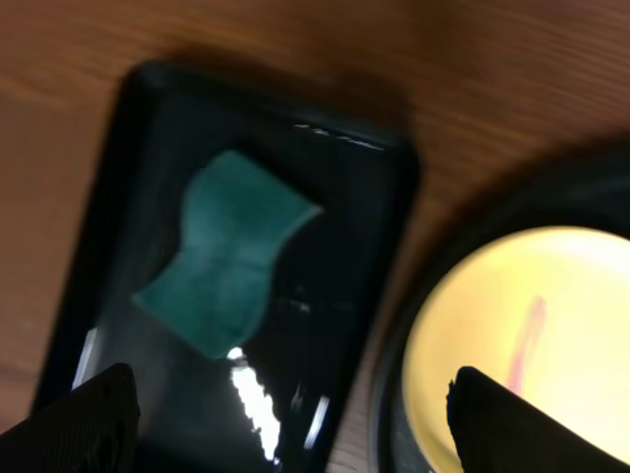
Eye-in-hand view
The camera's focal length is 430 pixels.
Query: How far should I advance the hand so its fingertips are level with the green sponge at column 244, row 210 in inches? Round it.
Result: 7
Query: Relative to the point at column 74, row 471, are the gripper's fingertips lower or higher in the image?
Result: higher
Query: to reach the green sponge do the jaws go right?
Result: no
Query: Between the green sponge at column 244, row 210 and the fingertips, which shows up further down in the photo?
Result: the fingertips
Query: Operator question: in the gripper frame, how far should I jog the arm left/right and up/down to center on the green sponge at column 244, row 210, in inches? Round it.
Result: left by 1; down by 1
